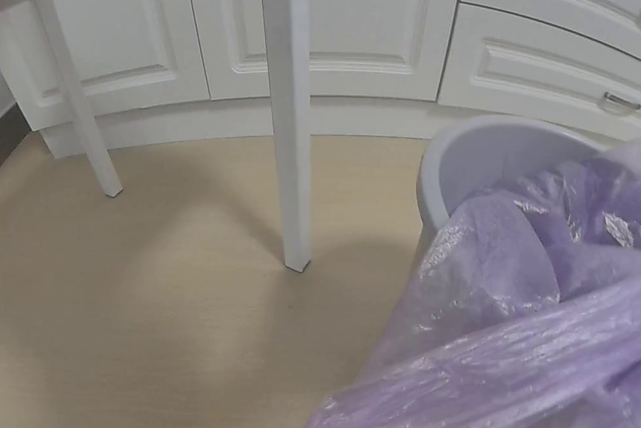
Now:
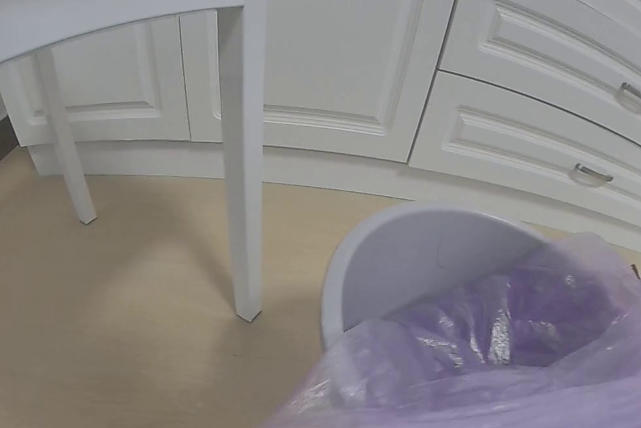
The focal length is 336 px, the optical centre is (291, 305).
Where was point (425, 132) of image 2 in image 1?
[452, 67]
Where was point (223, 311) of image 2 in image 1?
[271, 264]
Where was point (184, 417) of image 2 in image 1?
[246, 375]
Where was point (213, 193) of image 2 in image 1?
[240, 151]
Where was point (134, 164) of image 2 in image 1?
[153, 132]
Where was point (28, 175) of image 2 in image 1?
[43, 161]
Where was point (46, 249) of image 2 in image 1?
[75, 227]
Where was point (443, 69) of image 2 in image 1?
[465, 1]
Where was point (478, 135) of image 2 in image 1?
[505, 67]
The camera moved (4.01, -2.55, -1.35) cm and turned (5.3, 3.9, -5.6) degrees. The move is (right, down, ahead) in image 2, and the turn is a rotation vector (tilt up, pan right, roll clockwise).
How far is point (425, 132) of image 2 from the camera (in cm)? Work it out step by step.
Match in image 1: (452, 67)
Lens distortion: too large to triangulate
Depth: about 52.3 cm
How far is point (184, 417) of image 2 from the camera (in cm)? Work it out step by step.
Match in image 1: (246, 375)
Lens distortion: too large to triangulate
Depth: about 35.7 cm
